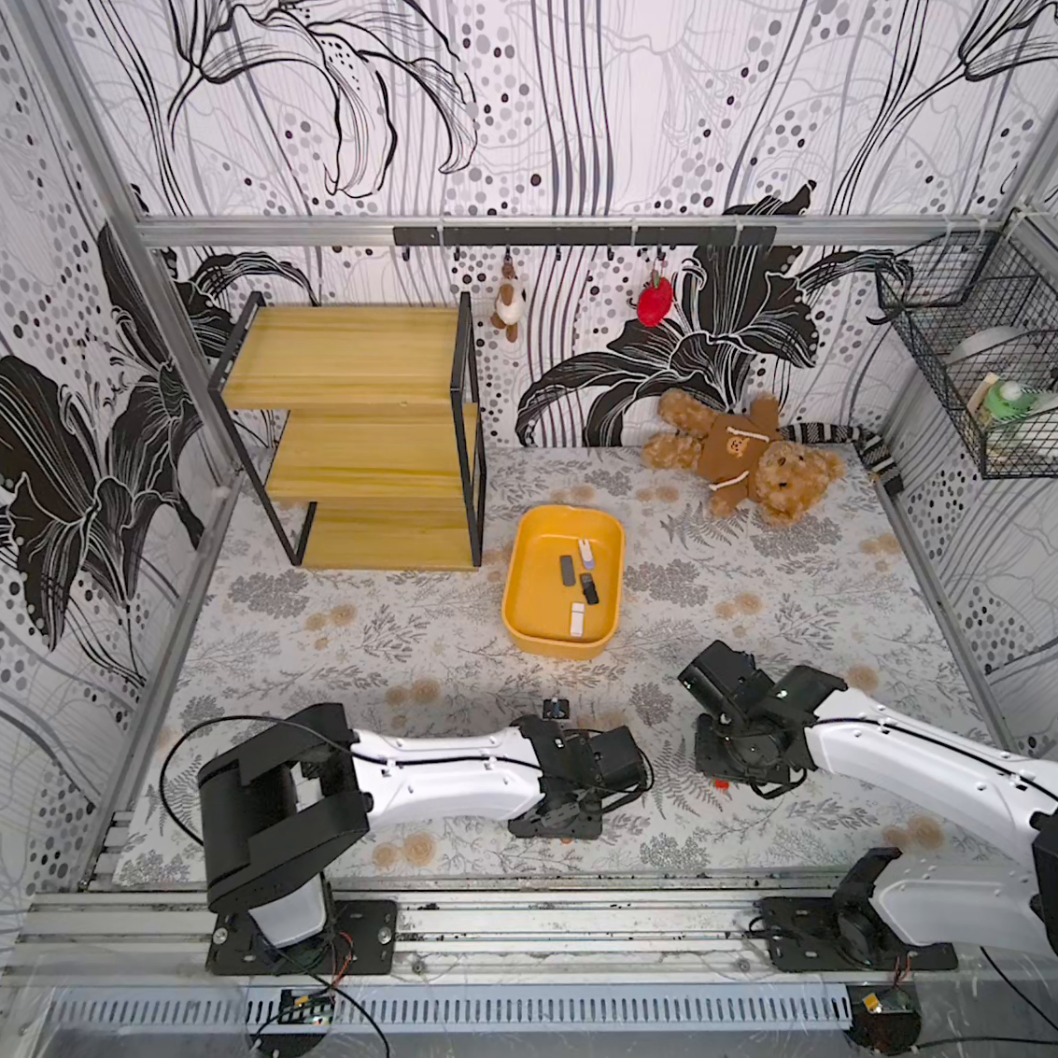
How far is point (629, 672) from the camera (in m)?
0.96
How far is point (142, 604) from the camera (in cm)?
100.0
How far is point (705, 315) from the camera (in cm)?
107.5
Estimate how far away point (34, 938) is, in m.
0.78
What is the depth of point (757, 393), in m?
1.17
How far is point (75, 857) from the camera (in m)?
0.86
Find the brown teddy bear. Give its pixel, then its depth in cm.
(742, 456), 111.7 cm
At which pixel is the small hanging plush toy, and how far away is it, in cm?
(509, 303), 95.7 cm
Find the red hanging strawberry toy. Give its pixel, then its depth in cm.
(654, 302), 96.1 cm
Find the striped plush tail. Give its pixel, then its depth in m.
(875, 452), 1.231 m
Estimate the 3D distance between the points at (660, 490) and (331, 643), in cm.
59.7
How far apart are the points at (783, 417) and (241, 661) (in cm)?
98.9
